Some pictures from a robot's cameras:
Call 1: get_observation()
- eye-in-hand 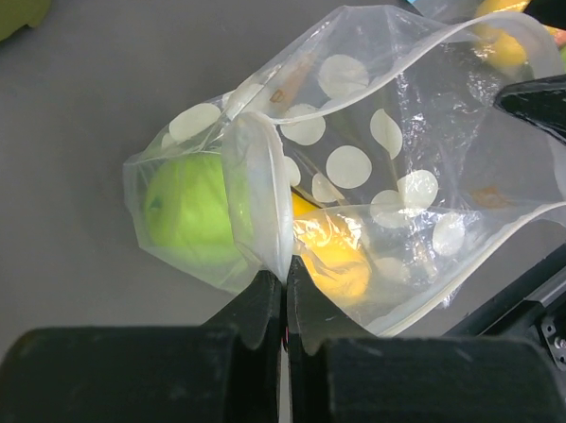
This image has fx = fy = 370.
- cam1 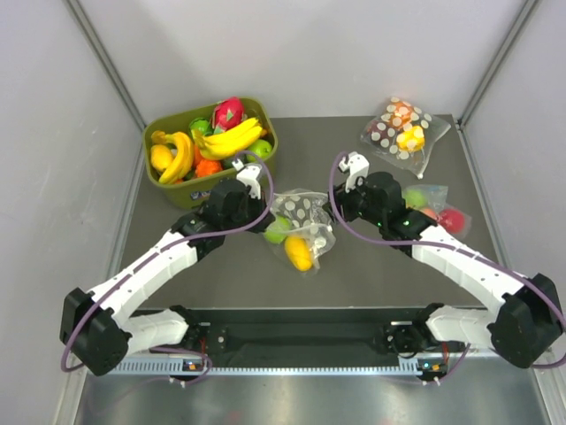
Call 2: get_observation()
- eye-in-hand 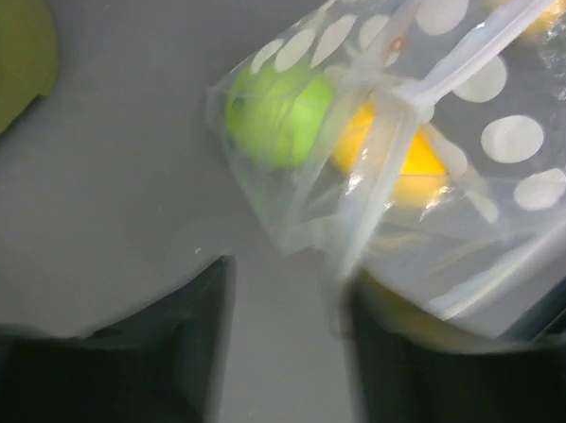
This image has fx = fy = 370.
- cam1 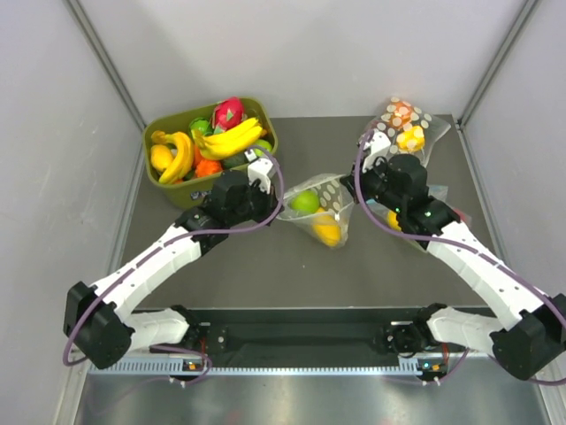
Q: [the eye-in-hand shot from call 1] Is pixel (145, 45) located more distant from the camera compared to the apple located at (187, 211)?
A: yes
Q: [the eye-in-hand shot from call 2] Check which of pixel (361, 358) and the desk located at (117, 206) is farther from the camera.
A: the desk located at (117, 206)
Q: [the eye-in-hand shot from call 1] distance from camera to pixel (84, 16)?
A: approximately 28.0 cm
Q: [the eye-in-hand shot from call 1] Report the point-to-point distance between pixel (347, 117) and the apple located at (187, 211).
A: approximately 11.0 cm
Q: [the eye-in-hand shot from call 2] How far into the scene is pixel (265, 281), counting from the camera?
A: approximately 30.5 cm
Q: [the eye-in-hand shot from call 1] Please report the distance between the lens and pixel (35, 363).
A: approximately 3.2 cm
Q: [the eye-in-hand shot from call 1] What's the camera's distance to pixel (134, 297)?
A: approximately 28.2 cm
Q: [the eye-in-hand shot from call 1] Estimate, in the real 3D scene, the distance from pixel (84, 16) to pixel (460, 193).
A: approximately 29.6 cm
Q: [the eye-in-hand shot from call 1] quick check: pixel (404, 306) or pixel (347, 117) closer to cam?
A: pixel (404, 306)
